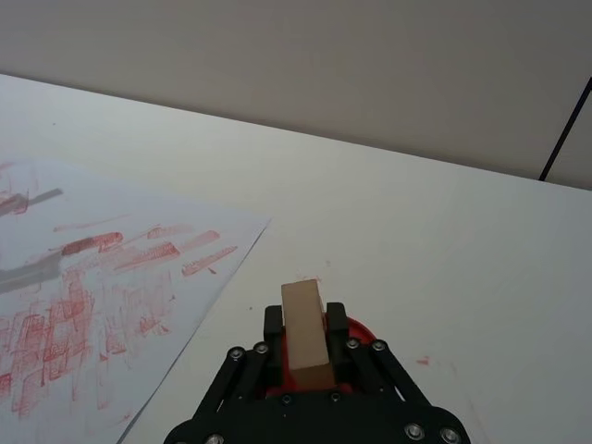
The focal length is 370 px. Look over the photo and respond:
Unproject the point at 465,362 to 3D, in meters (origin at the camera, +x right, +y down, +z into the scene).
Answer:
(0.097, 0.079, 0.203)

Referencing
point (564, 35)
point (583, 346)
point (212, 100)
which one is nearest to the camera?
point (583, 346)

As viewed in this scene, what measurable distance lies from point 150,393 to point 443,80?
0.317 metres

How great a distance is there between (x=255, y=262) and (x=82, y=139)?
0.270 m

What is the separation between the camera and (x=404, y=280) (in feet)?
0.815

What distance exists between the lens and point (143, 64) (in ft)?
1.410

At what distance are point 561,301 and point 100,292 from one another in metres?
0.301

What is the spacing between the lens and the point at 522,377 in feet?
0.643

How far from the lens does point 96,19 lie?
41.8cm

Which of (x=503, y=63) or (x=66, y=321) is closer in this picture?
(x=66, y=321)

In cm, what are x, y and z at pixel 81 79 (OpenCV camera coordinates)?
(-28.6, -19.4, 48.8)

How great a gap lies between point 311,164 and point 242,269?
14.1cm

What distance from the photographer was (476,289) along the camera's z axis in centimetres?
24.2

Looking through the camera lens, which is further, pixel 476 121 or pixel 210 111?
pixel 210 111

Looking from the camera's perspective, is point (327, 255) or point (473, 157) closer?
point (327, 255)

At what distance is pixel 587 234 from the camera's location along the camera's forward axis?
0.894 feet

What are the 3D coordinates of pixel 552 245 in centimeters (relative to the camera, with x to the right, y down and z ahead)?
(19.2, 1.7, 26.7)

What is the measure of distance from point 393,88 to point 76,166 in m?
0.312

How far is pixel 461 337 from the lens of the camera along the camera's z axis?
215 mm

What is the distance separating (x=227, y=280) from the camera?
0.248 meters

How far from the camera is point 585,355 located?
0.205 m

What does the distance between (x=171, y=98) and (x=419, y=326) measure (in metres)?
0.385

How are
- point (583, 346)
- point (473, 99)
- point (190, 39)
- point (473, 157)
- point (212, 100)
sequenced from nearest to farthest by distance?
point (583, 346) < point (473, 99) < point (473, 157) < point (190, 39) < point (212, 100)
